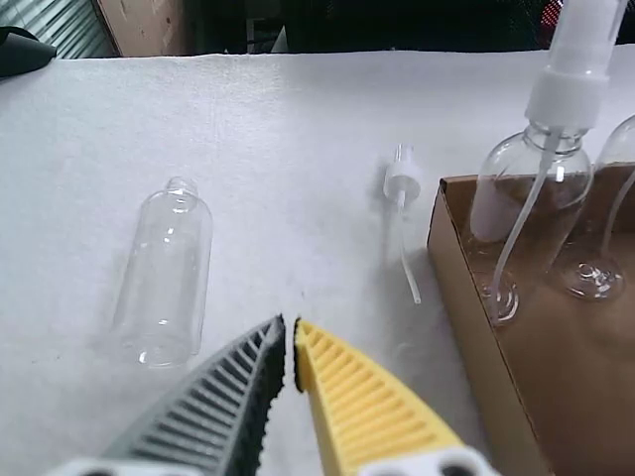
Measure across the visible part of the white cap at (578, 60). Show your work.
Real size ≈ 1.8 cm
Edge pixels: (550, 52), (607, 69)
Size in the image = √((607 - 550)² + (69 - 52)²) = 59 px
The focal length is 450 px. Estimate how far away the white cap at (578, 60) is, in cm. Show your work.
Depth = focal length × real size / size in the image = 450 × 1.8 / 59 = 13.7 cm
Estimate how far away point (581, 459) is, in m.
0.18
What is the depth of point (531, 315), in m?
0.23
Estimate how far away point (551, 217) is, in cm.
17.3
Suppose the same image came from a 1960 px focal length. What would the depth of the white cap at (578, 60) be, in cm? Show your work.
Depth = focal length × real size / size in the image = 1960 × 1.8 / 59 = 59.8 cm
